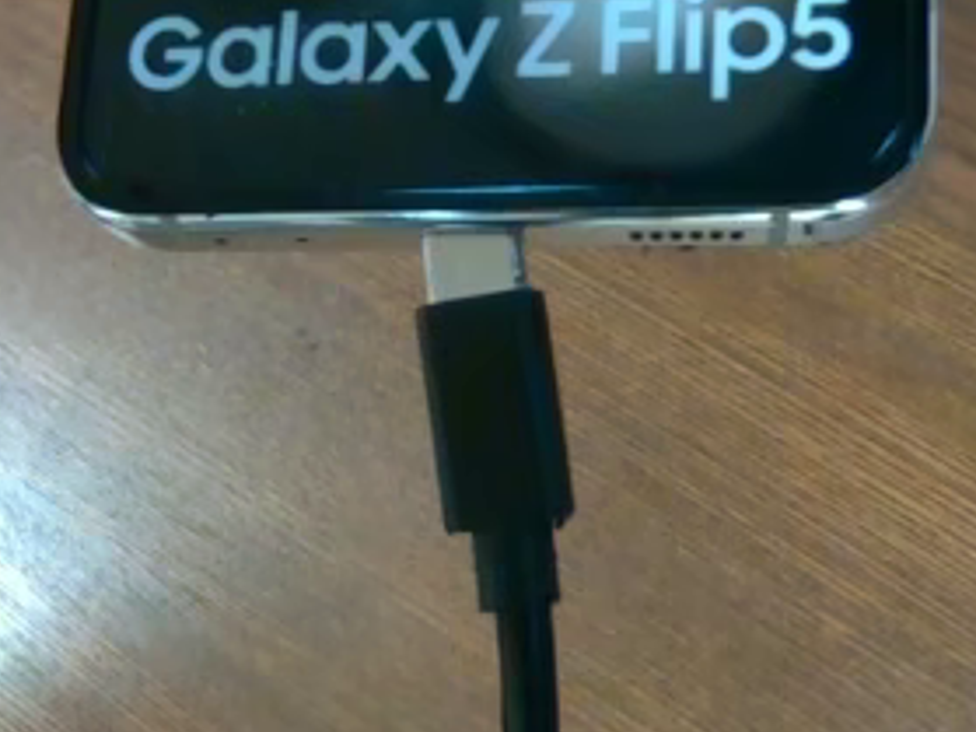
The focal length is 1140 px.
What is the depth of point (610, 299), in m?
0.312
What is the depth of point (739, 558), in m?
0.299
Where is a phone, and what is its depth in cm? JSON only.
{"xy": [585, 64], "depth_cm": 8.6}
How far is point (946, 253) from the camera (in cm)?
29.3
